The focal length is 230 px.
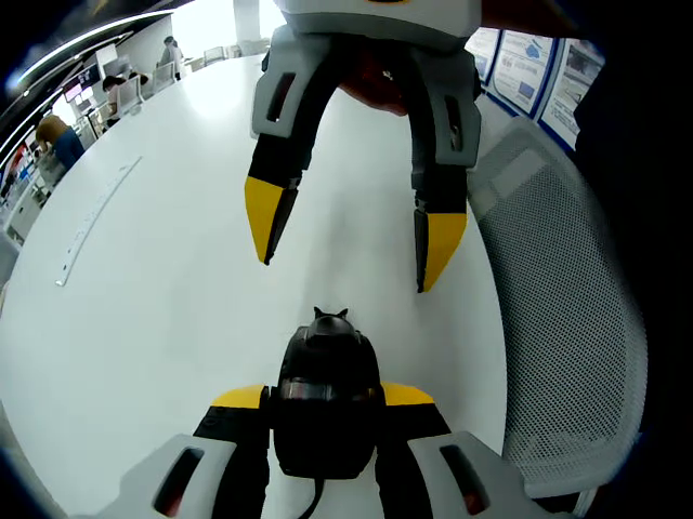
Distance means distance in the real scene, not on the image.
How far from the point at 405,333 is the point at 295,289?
0.317 feet

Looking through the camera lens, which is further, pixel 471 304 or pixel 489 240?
pixel 489 240

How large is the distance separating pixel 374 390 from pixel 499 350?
0.168 metres

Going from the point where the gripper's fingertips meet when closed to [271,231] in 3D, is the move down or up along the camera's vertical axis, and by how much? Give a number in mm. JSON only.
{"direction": "up", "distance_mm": 80}

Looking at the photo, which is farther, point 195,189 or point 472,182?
point 472,182

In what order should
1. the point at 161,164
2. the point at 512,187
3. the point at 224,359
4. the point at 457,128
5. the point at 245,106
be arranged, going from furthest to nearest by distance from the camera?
the point at 245,106, the point at 161,164, the point at 512,187, the point at 224,359, the point at 457,128

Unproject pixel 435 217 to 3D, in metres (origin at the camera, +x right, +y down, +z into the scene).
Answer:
(0.049, -0.027, 0.101)

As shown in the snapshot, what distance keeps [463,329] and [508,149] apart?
0.265 m

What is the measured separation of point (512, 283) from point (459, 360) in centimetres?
13.0

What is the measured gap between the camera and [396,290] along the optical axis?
0.631 feet

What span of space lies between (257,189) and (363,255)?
0.403ft

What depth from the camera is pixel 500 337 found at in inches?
6.87

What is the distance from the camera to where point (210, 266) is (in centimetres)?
19.1

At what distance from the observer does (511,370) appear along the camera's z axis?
0.171 metres

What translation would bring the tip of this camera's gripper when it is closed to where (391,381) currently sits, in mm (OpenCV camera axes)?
(40, 22, 39)

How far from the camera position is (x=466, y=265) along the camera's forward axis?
211mm

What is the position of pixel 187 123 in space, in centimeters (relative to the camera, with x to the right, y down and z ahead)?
(-32.2, -33.2, 35.0)

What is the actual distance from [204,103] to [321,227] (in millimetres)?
574

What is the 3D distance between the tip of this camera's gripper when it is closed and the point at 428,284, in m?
0.072

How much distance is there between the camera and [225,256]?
0.196 metres

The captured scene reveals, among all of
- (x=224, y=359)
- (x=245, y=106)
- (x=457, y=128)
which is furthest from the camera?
(x=245, y=106)

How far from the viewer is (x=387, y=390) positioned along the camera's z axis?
0.091 metres

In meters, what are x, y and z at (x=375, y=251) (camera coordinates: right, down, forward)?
(0.038, -0.021, 0.210)

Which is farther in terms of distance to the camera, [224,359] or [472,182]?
[472,182]

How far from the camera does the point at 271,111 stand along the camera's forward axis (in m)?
0.087

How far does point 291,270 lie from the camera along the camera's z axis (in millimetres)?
194

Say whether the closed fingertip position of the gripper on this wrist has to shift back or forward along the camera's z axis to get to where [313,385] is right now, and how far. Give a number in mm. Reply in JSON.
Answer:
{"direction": "back", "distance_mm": 35}
